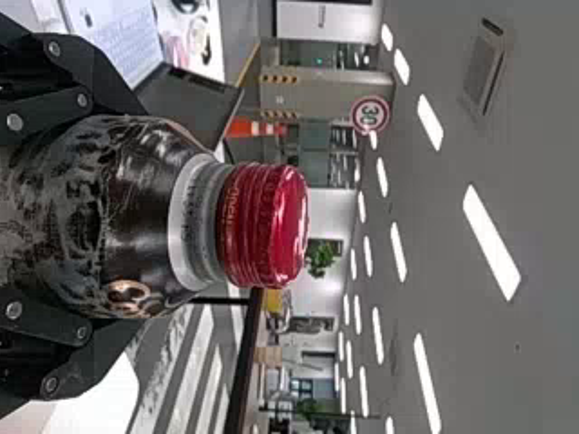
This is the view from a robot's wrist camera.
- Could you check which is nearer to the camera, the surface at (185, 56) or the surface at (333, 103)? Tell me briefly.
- The surface at (185, 56).
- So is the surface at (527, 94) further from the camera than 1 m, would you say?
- Yes.
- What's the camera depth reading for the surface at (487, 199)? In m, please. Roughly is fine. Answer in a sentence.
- I'd say 3.5 m.
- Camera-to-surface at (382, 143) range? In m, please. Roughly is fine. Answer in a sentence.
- It's about 8.4 m away.
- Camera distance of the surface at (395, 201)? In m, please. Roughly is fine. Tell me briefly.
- 7.0 m from the camera.
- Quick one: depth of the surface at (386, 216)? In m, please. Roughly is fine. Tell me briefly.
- Roughly 7.7 m.
